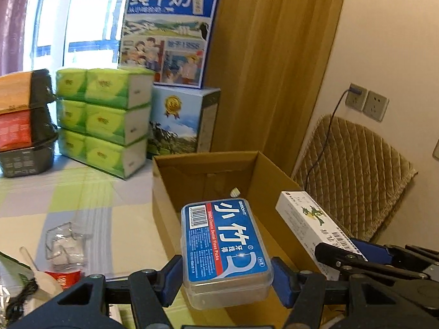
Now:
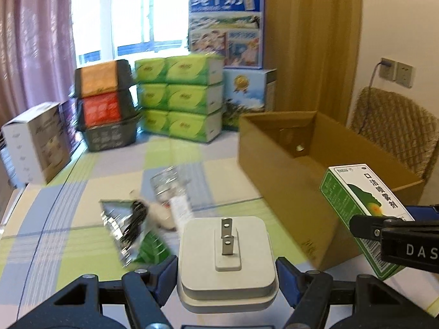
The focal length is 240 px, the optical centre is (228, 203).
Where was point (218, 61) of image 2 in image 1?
[147, 77]
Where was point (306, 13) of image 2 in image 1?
[271, 24]
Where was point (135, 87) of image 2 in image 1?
[54, 103]
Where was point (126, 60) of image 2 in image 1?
[46, 71]
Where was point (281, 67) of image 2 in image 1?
[229, 86]
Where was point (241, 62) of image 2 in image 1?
[176, 79]
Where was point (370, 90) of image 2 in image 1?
[332, 118]
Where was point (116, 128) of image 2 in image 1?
[27, 154]
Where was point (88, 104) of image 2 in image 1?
[1, 123]
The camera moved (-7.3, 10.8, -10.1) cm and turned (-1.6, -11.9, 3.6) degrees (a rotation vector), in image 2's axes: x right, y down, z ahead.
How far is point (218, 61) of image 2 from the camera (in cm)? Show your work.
In image 1: (147, 77)
Lens distortion: too large to triangulate
Estimated depth ~ 56.5 cm
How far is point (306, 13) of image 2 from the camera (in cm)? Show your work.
In image 1: (271, 24)
Lens distortion: too large to triangulate
Estimated depth ~ 64.7 cm
